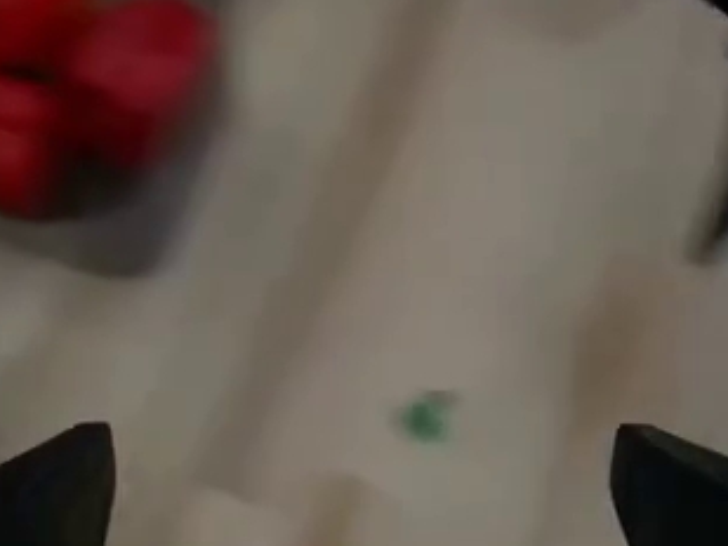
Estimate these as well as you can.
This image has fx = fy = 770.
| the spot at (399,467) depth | 32 cm |
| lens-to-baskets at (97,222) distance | 35 cm |
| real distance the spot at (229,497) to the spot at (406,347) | 10 cm |
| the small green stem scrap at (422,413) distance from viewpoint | 33 cm |
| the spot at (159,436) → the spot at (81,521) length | 24 cm |
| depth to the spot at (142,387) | 33 cm |
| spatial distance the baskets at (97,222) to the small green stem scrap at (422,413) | 17 cm |
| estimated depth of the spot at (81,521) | 9 cm |
